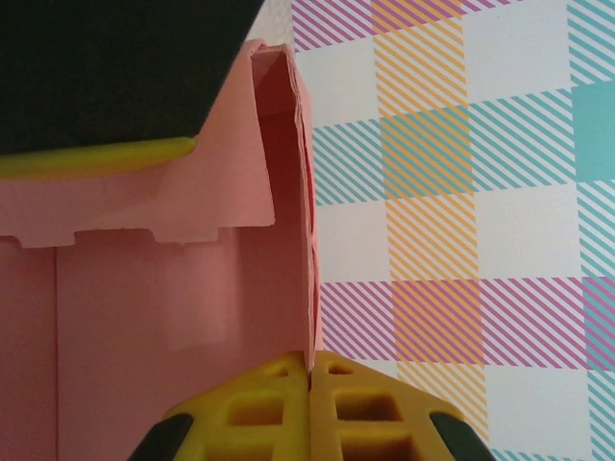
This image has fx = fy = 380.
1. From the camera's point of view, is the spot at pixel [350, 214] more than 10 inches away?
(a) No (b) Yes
b
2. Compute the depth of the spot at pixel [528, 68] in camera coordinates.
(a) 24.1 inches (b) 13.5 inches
b
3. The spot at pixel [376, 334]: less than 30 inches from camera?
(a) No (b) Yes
b
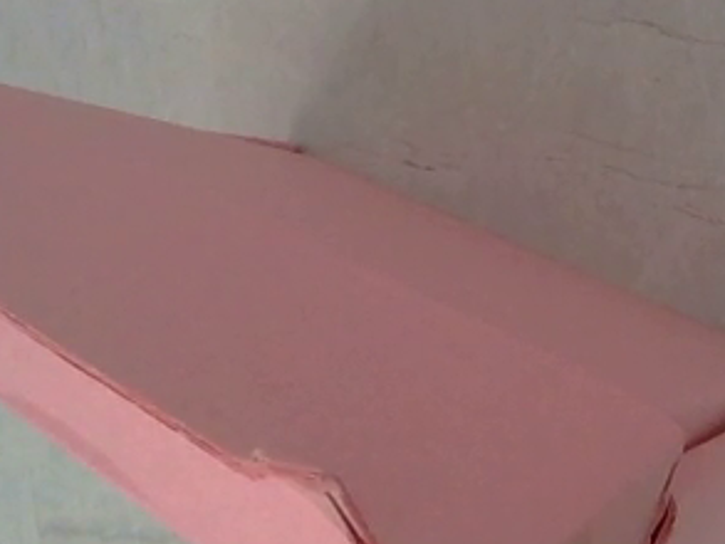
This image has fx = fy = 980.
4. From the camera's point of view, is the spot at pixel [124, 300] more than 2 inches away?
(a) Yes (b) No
a
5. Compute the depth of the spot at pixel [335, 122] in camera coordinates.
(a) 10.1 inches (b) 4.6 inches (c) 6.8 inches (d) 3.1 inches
a
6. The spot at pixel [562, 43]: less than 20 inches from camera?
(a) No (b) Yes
b
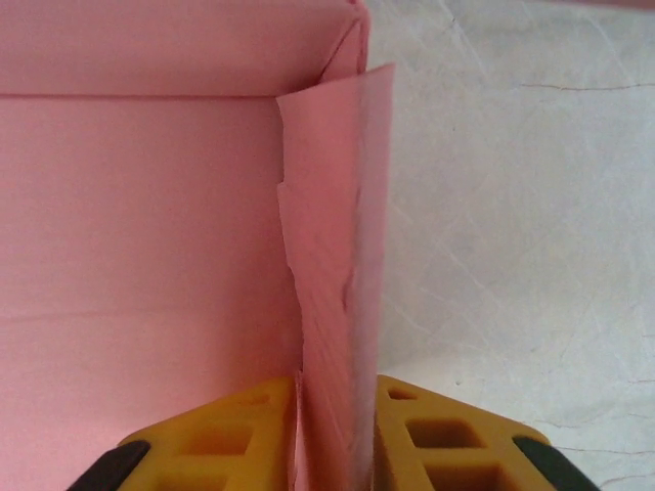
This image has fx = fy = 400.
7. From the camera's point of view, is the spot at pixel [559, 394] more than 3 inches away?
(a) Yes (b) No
a
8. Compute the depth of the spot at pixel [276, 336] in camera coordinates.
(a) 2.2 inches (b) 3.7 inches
b
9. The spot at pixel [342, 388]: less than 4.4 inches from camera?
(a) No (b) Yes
b
